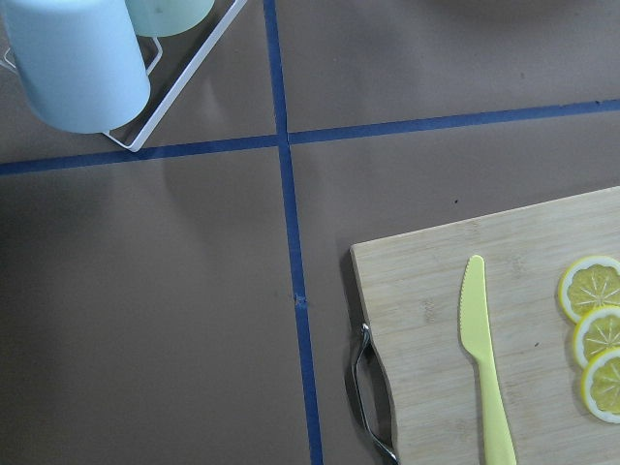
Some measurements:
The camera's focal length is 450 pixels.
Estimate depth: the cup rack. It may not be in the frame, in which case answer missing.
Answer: ~376 mm
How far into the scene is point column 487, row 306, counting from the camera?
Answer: ~355 mm
